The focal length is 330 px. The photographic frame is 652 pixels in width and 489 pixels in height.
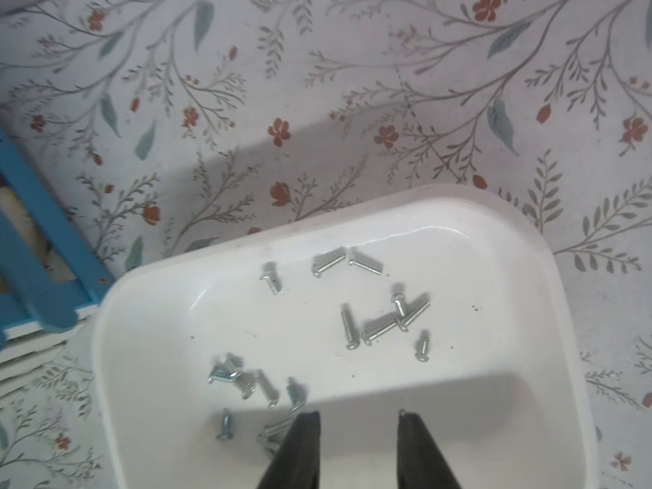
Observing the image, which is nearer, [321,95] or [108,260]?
[321,95]

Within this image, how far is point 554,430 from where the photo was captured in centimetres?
15.4

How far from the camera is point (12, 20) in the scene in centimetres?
29.8

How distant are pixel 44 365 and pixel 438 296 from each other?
1.089 ft

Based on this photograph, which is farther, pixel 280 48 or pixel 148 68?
pixel 148 68

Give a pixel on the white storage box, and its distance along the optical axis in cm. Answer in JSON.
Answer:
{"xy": [569, 364], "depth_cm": 12.8}

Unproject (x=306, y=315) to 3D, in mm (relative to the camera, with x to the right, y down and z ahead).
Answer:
(-12, 45, 228)

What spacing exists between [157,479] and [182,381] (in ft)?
0.180

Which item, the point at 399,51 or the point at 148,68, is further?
the point at 148,68

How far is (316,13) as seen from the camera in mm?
221

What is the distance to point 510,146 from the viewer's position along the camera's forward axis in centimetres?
18.9

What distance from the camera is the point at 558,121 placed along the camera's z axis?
0.180 m

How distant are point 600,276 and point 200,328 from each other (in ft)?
0.863

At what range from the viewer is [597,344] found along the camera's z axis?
0.179 m

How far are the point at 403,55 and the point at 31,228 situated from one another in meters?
0.285

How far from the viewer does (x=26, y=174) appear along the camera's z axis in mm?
279

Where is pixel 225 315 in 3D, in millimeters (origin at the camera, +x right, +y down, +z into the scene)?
(-71, 48, 246)

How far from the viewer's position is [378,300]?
213 mm
